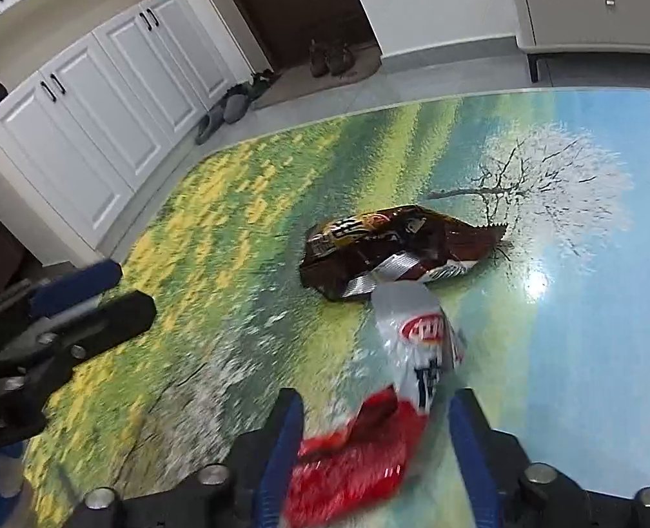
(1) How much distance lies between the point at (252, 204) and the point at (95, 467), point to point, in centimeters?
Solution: 24
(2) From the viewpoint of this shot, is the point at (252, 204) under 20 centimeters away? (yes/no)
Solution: no
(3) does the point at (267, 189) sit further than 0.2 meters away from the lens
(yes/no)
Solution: yes
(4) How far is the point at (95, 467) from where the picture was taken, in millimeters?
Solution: 220
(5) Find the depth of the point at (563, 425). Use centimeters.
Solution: 12
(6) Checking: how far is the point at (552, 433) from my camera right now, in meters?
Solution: 0.12
